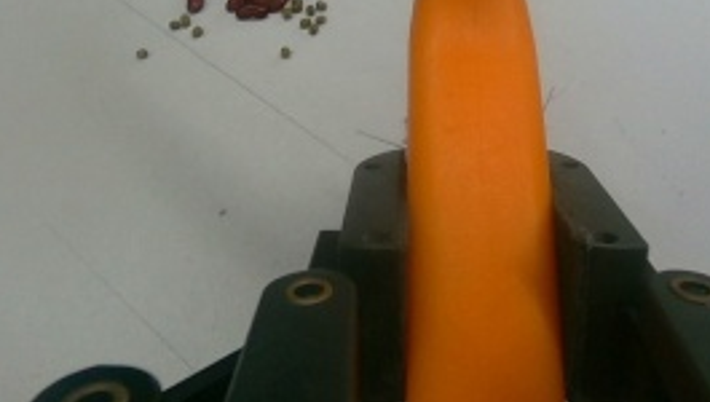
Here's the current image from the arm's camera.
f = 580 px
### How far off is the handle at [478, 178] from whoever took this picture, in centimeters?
9.0cm

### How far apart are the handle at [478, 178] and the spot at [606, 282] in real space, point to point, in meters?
0.026m

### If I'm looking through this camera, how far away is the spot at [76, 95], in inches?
10.1in

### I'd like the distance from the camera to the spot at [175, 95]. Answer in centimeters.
25.4cm

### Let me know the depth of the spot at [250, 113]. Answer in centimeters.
24.7cm

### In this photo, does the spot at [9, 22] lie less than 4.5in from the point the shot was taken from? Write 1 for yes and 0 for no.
0

